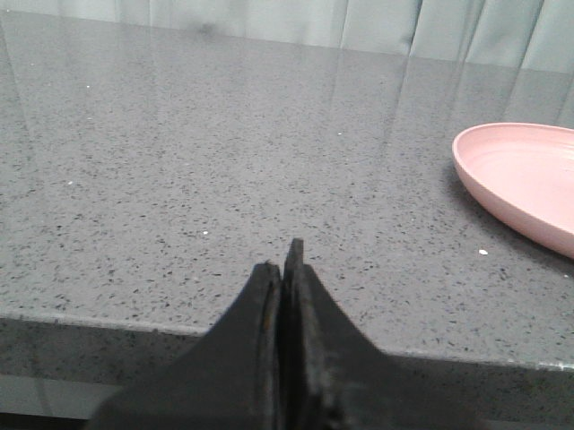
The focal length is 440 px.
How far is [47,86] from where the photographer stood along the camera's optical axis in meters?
0.439

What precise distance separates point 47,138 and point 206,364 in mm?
326

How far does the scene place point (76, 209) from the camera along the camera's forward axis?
25.7 cm

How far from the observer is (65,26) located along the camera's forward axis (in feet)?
2.280

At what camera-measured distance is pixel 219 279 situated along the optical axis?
0.705 feet

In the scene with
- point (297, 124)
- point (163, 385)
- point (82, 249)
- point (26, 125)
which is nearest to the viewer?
point (163, 385)

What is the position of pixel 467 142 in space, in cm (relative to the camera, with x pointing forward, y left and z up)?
(34.8, -14.2, 4.1)

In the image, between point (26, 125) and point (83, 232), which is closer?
point (83, 232)

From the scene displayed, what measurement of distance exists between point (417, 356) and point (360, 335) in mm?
119

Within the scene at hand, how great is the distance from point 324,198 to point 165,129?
161 millimetres

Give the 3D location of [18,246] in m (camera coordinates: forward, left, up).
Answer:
(0.223, 0.135, -0.026)

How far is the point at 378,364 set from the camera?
7.1cm

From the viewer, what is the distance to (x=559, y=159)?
37.2 cm

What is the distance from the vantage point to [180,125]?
38.4 centimetres

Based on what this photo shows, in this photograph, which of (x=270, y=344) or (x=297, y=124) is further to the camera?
(x=297, y=124)

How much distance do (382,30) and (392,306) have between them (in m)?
0.624

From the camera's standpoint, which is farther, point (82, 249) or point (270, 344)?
point (82, 249)

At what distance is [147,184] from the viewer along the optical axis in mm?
288

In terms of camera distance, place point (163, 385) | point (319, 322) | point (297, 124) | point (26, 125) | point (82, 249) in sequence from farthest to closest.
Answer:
1. point (297, 124)
2. point (26, 125)
3. point (82, 249)
4. point (319, 322)
5. point (163, 385)

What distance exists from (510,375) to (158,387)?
0.176 m

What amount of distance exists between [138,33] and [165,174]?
19.17 inches

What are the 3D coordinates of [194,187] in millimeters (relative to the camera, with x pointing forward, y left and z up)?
(291, 62, 5)

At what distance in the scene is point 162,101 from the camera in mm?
433
